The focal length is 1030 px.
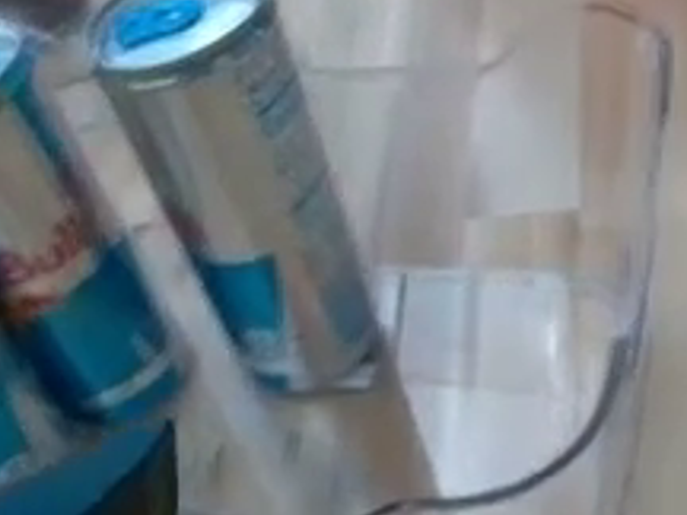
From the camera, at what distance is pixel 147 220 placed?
452 mm

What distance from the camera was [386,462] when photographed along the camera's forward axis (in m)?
0.330

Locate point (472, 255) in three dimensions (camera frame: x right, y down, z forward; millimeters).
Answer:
(48, 0, 386)

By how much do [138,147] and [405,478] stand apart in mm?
131

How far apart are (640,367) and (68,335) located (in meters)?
0.184

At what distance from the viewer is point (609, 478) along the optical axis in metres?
0.305

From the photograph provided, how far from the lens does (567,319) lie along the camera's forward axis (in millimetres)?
352

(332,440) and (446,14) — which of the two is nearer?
(332,440)

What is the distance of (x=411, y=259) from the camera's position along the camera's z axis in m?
0.394

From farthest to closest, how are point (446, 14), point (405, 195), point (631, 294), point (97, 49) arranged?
point (446, 14) → point (405, 195) → point (631, 294) → point (97, 49)

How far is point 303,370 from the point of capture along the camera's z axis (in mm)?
346

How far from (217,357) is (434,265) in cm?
8.8

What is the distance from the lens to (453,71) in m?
0.473

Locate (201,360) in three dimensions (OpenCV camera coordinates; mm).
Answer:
(-52, 39, 382)

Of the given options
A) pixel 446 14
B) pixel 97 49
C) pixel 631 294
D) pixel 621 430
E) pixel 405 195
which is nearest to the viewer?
pixel 97 49

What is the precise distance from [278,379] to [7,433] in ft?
0.292

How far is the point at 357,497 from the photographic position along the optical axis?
1.060 feet

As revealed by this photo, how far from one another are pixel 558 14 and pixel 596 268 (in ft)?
0.553

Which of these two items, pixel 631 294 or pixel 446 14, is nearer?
pixel 631 294

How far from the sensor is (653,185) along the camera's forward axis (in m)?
0.388

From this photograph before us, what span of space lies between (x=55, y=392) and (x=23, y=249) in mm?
63

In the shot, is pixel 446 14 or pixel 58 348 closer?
pixel 58 348

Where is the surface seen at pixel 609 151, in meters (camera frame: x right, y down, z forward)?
(0.105, -0.042, 0.409)
